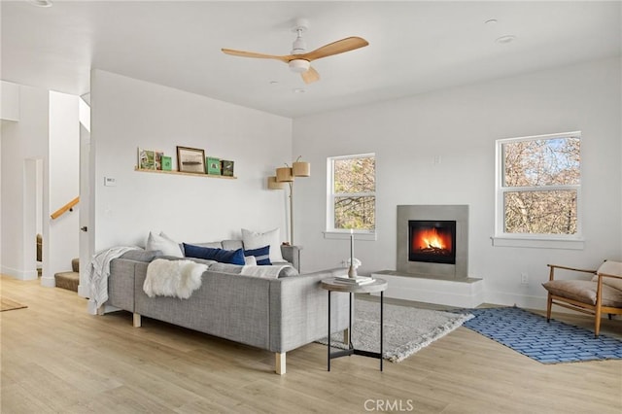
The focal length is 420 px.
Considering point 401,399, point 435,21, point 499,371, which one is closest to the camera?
point 401,399

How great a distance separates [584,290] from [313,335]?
2615 millimetres

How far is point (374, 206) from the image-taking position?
6.46 metres

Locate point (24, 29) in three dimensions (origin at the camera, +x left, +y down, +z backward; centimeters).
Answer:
(256, -158, -375)

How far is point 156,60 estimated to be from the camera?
14.9 feet

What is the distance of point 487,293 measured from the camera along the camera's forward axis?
208 inches

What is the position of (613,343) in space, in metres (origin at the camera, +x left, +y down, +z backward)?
(-2.61, 1.18, -3.63)

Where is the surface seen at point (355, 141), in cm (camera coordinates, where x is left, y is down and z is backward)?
(-69, -103, -659)

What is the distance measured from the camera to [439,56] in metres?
4.39

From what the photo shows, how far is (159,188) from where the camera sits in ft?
17.6

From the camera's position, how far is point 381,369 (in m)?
3.03

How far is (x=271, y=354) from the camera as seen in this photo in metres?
3.41

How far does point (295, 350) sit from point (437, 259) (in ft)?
9.55

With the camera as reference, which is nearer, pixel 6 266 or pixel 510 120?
pixel 510 120

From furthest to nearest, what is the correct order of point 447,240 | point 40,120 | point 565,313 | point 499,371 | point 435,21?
point 40,120
point 447,240
point 565,313
point 435,21
point 499,371

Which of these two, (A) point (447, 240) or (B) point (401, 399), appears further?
(A) point (447, 240)

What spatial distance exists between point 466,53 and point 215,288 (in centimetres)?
338

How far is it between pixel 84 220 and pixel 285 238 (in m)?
3.10

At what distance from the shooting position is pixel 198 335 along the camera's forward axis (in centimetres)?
392

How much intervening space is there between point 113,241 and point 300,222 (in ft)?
10.4

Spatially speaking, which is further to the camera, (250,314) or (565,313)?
(565,313)

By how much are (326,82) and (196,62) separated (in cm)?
160

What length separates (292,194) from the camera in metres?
7.19
